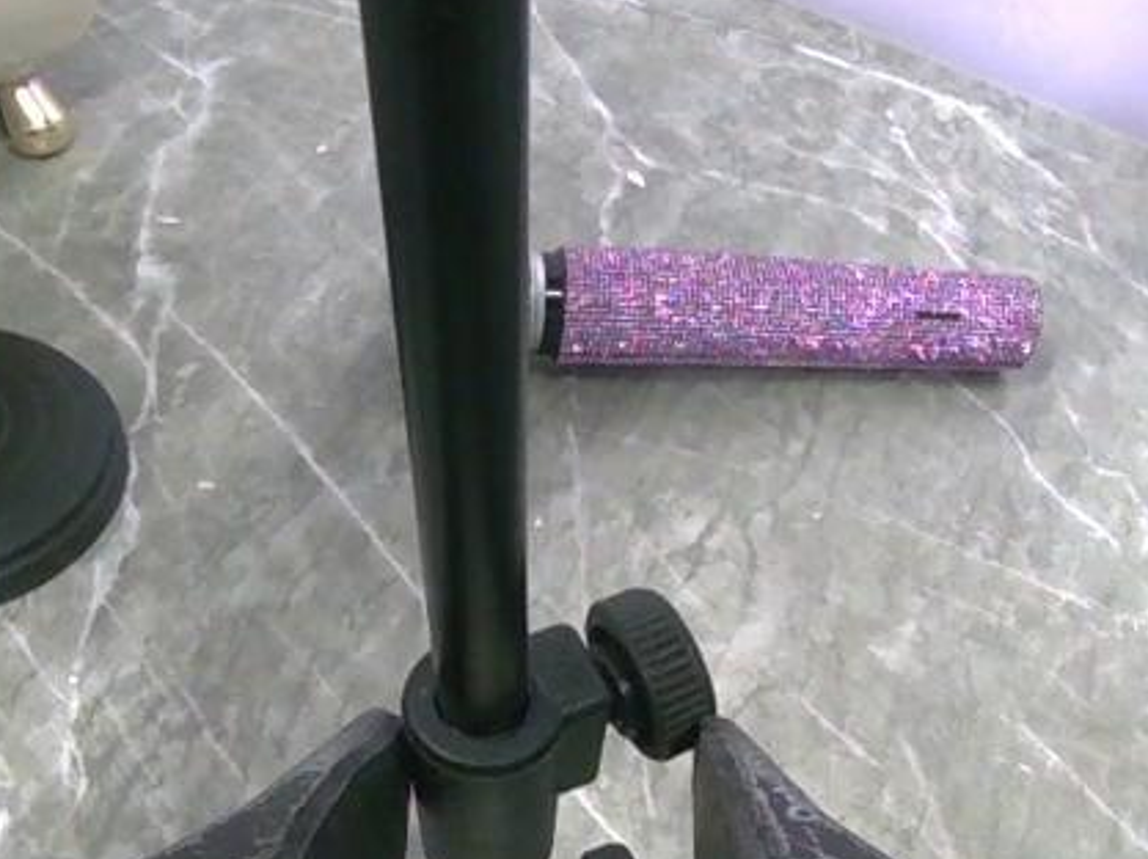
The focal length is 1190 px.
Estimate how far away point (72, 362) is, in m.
0.391
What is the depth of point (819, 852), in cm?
9.7
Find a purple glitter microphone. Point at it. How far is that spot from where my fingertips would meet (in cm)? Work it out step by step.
Where the fingertips would meet: at (550, 734), depth ≈ 14.9 cm
Purple glitter microphone: at (785, 315), depth ≈ 42.5 cm
Ahead = object depth − fingertip depth = 42.5 − 14.9 = 27.6 cm
Right of the fingertips ≈ 7.3 cm
Down from the fingertips ≈ -11.7 cm
Total distance = √(ahead² + right² + down²) = √(27.6² + 7.3² + (-11.7)²) = 30.9 cm
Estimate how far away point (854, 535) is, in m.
0.406
